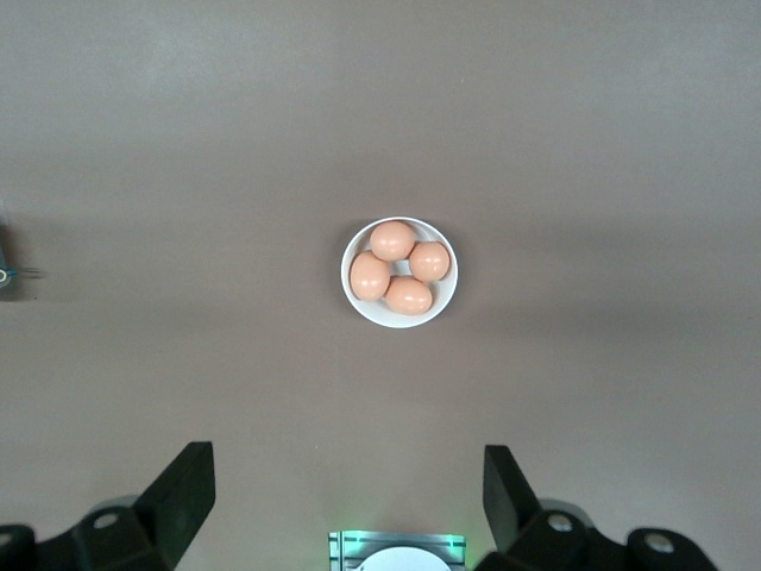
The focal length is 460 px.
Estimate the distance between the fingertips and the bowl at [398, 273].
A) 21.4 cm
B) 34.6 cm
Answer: B
